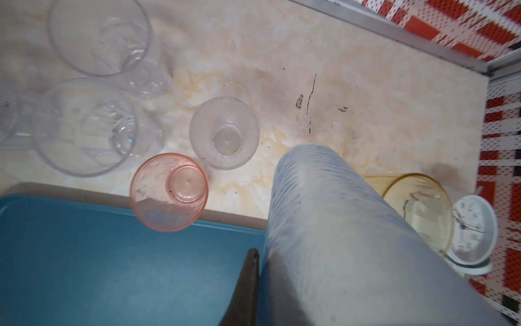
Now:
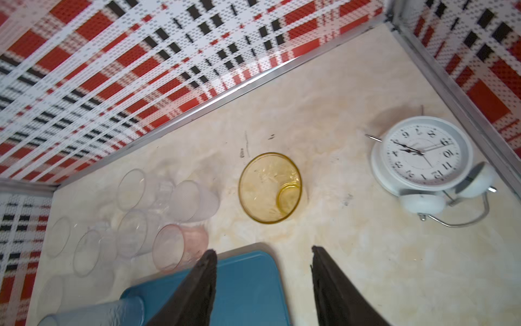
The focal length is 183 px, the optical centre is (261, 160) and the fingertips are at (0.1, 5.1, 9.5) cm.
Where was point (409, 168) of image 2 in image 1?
[453, 238]
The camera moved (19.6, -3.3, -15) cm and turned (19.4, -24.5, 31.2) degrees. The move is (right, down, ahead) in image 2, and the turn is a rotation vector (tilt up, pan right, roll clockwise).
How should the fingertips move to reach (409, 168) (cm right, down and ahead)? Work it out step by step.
In image 1: (453, 238)
Lens distortion: small
Corrected for the turn = (453, 238) rotated by (-19.4, 24.5, -31.2) degrees = (991, 135)
Shift in x = 991 − 409 = 582 px
Pixels from centre = 991 − 261 = 730 px
Depth = (focal length × move right − pixels from centre × move ahead) / shift = (183 × 19.6 − 730 × (-15)) / 582 = (3586.8 − (-10950)) / 582 = 14536.8 / 582 = 25.0 cm
Right of the camera = (x − centre x) × depth / focal length = (409 − 261) × 25.0 / 183 = 20.2 cm
Down from the camera = (y − centre y) × depth / focal length = (168 − 160) × 25.0 / 183 = 1.1 cm
Offset = (right, down, depth) − fingertips = (20.2, 1.1, 25.0) − (0.1, 5.1, 9.5) = (20.1, -4.0, 15.5) cm
Between the fingers? no
